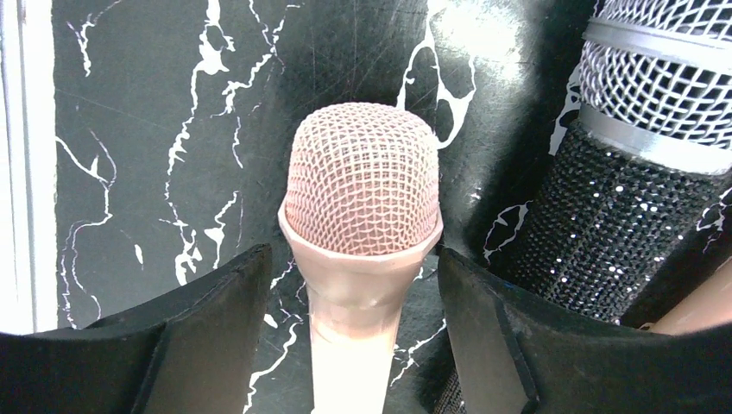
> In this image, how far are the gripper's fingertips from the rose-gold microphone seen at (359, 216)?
The fingertips are 5.5 cm from the rose-gold microphone seen at (359, 216).
